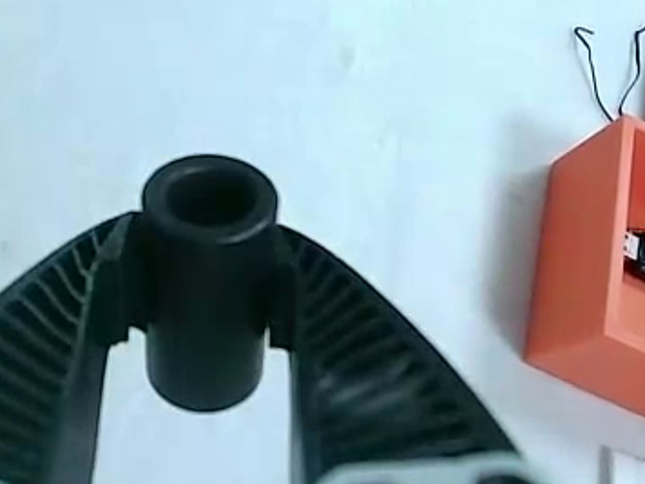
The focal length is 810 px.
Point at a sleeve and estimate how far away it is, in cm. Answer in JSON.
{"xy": [205, 327], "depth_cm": 13.5}
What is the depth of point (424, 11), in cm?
40.8
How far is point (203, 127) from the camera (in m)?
0.339
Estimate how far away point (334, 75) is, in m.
0.372
